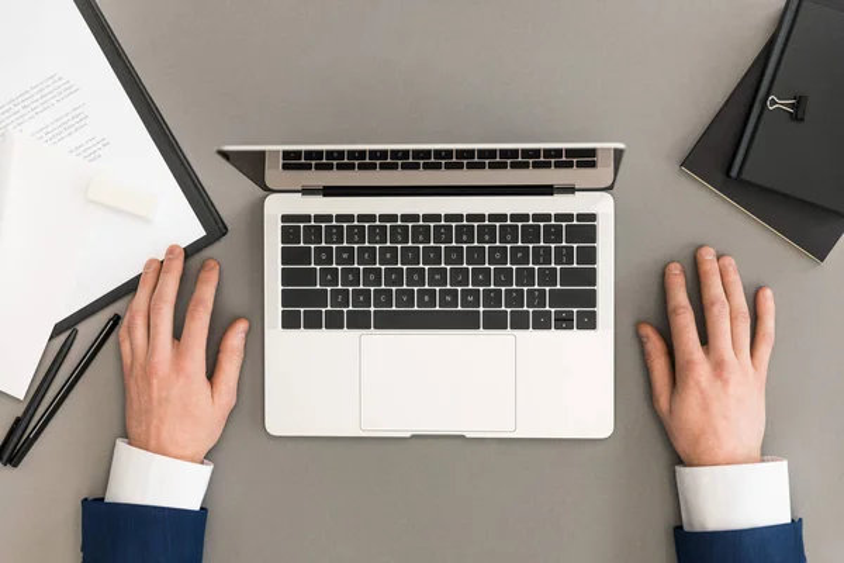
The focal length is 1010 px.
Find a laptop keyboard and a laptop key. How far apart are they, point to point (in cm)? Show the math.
Laptop keyboard: at (438, 272), depth ≈ 86.9 cm
Laptop key: at (428, 320), depth ≈ 87.1 cm
Difference across the image ≈ 4.2 cm
Depth difference = 87.1 − 86.9 = 0.2 cm
Straight-line distance = √(difference across the image² + depth difference²) = √(4.2² + 0.2²) = 4.2 cm
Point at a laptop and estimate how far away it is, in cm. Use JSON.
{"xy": [436, 287], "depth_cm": 87.0}
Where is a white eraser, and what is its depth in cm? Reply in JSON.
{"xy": [123, 196], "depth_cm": 88.8}
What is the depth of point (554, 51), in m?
0.883
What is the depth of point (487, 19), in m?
0.885
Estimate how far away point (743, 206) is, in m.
0.878
